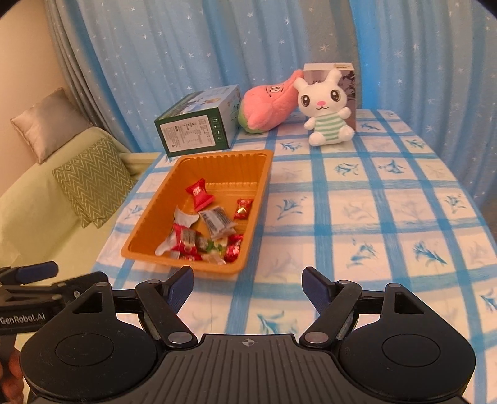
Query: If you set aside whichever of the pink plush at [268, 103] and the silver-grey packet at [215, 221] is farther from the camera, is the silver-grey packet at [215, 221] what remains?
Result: yes
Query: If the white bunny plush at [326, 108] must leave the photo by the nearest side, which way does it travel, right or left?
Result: right
